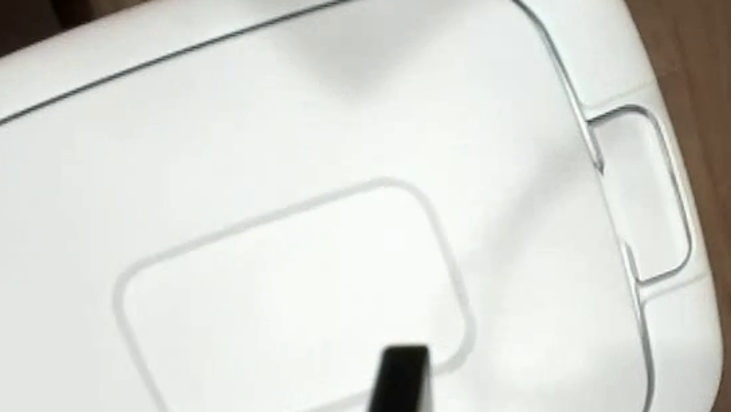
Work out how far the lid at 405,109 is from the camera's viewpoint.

Around 47.3 centimetres

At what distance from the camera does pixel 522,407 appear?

Around 49.8 centimetres

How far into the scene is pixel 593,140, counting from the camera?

Around 47.6 centimetres

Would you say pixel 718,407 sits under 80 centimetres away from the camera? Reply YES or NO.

NO

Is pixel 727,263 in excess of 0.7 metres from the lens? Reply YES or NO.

YES

